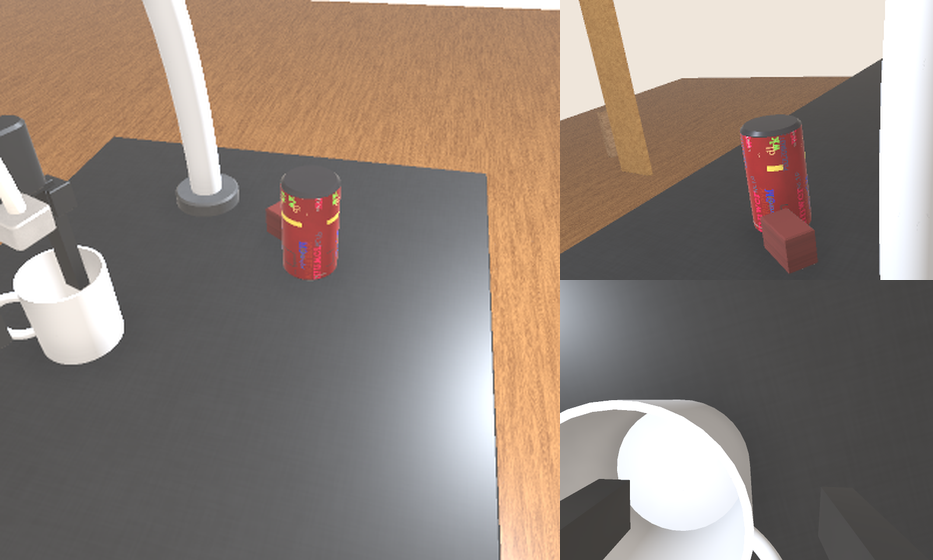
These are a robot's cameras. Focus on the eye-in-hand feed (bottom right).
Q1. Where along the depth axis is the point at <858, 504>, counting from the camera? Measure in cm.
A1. Roughly 9.7 cm.

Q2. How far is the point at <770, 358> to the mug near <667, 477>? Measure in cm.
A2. Best guess: 10.0 cm.

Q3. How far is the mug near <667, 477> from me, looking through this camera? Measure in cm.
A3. 17.4 cm.

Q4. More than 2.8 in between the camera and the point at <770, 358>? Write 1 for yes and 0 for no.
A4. 1

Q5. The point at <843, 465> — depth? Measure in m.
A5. I'd say 0.178 m.

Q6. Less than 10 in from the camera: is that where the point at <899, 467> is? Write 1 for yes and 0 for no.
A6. 1

